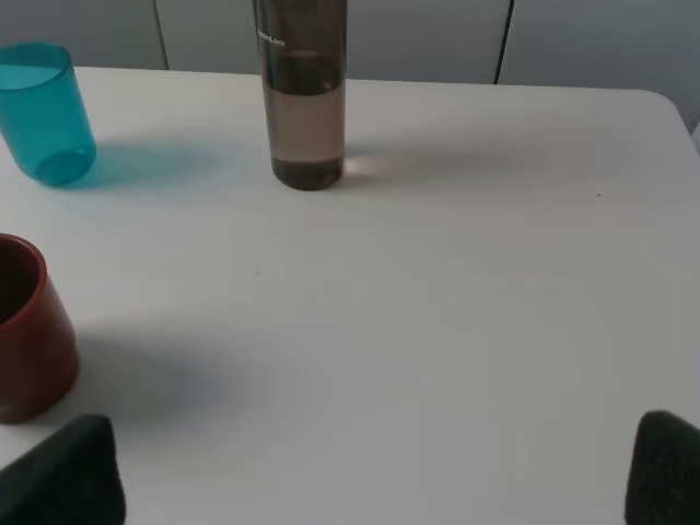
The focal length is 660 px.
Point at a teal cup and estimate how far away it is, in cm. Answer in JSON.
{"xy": [44, 113], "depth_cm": 49.1}
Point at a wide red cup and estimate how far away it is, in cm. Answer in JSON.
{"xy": [27, 329], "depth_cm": 35.0}
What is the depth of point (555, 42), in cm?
73.6
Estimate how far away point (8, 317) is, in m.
0.40
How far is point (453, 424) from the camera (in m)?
0.40
